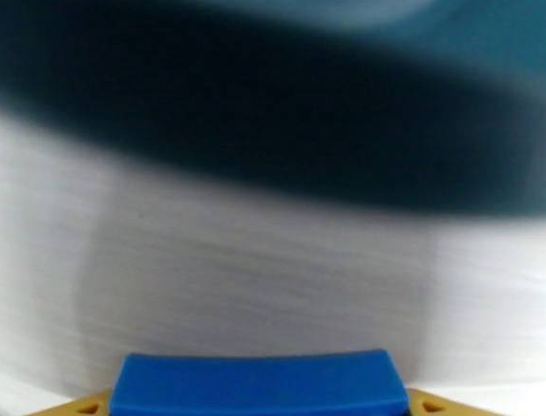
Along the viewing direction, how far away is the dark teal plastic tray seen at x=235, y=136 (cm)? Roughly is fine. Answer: Measured from the camera, the dark teal plastic tray seen at x=235, y=136 is 7 cm away.
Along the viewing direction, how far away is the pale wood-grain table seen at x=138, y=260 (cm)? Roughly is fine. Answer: Measured from the camera, the pale wood-grain table seen at x=138, y=260 is 8 cm away.
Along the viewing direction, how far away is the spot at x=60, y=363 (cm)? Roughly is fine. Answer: Measured from the camera, the spot at x=60, y=363 is 8 cm away.
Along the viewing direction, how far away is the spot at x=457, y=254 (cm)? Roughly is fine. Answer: Measured from the camera, the spot at x=457, y=254 is 8 cm away.
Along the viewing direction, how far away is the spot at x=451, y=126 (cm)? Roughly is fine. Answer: Measured from the camera, the spot at x=451, y=126 is 8 cm away.
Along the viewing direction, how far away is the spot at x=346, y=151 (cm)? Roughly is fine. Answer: Measured from the camera, the spot at x=346, y=151 is 8 cm away.
